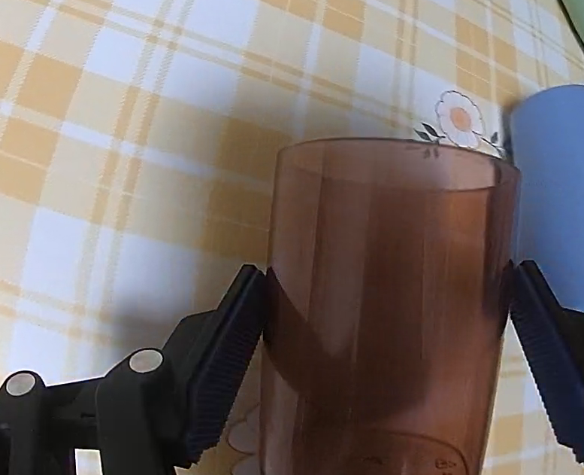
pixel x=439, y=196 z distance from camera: 0.089 meters
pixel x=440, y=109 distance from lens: 0.203 meters
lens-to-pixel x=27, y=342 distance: 0.125 meters
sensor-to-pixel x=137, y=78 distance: 0.150 meters
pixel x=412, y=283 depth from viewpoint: 0.089 meters
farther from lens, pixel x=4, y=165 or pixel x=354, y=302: pixel x=4, y=165
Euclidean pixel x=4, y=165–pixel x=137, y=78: 0.056 meters
